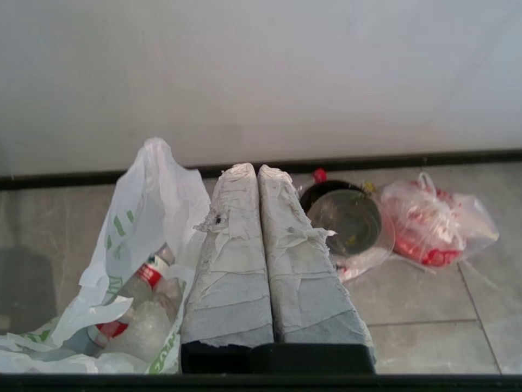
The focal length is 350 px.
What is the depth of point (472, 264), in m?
0.736
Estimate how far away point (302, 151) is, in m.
0.811
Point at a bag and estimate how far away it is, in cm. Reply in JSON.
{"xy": [442, 222], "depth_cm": 67.7}
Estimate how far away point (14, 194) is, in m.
0.851
